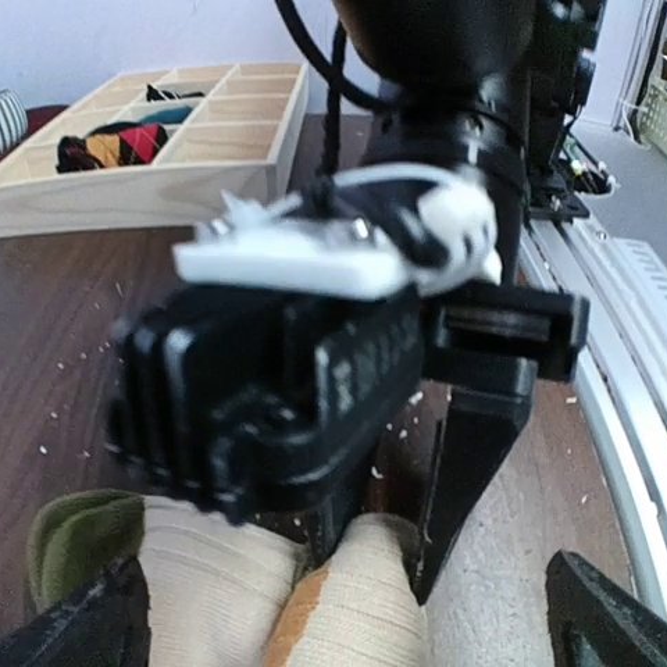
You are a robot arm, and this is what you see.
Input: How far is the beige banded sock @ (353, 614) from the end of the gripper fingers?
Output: 3 centimetres.
